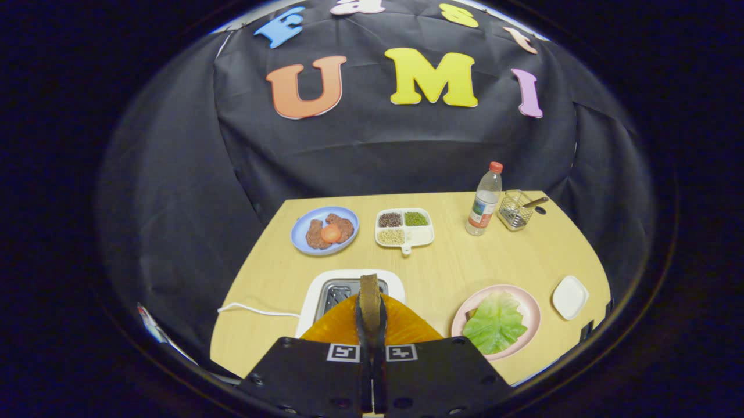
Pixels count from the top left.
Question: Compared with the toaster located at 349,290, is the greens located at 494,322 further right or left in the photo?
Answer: right

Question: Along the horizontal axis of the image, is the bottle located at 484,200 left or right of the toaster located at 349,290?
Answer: right

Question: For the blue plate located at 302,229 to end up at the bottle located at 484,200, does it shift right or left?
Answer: right

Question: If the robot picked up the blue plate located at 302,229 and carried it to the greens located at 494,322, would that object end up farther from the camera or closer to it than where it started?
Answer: closer

